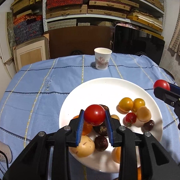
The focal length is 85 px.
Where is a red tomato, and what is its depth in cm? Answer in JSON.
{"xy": [95, 115], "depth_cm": 10.8}
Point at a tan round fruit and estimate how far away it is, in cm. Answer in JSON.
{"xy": [83, 148], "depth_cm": 11.7}
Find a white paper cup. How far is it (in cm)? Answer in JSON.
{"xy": [102, 58], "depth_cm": 31.6}
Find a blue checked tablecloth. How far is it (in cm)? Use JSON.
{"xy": [39, 86], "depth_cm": 27.9}
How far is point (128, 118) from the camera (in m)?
0.179
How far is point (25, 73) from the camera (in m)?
0.331
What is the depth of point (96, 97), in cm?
24.4
